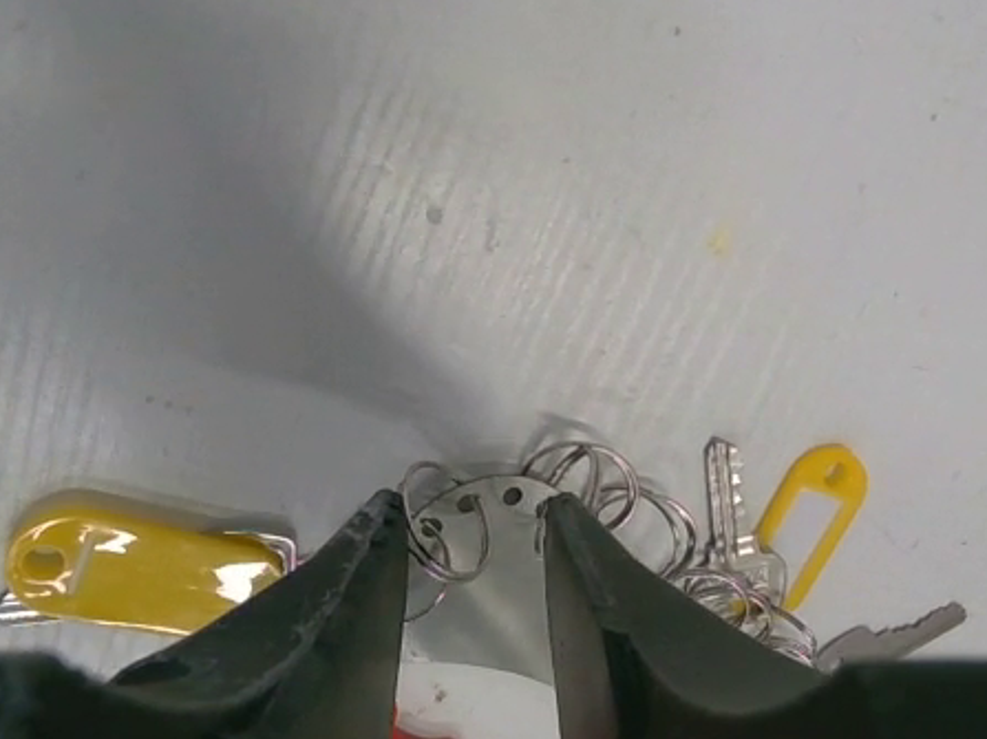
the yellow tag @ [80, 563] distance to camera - 15cm
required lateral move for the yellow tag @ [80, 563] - Left
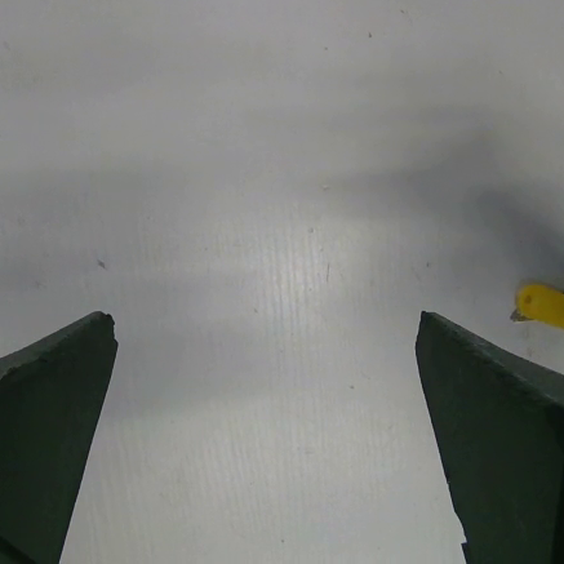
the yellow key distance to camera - 32cm
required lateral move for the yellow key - Right
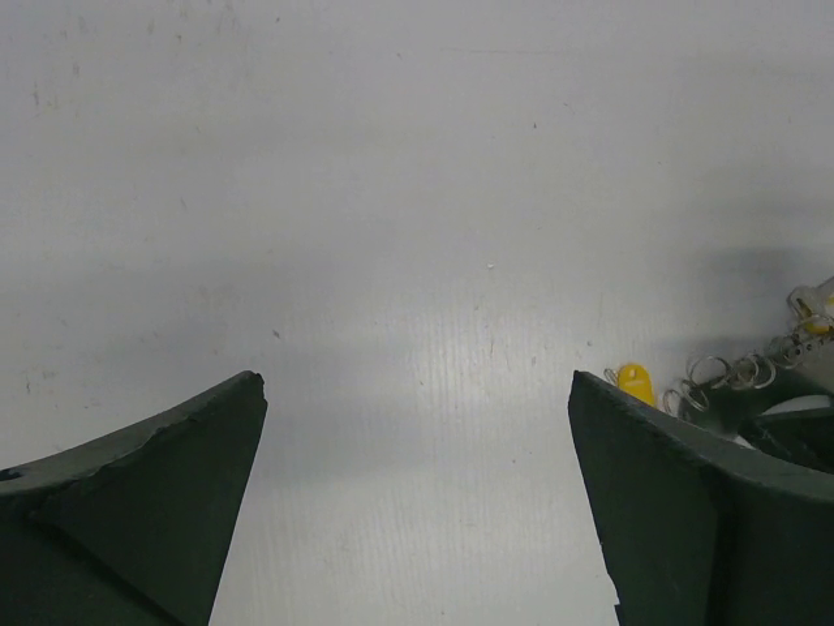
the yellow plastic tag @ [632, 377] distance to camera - 33cm
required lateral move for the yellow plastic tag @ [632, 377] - Right
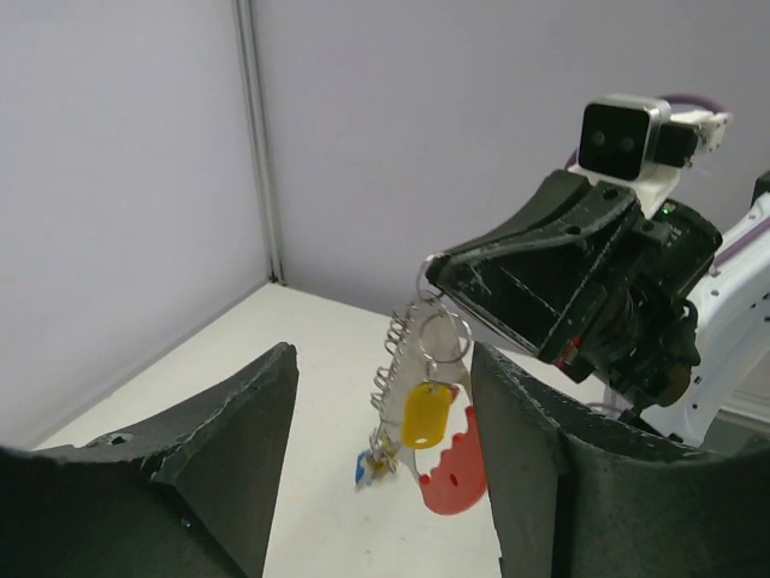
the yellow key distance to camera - 21cm
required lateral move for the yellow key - Right
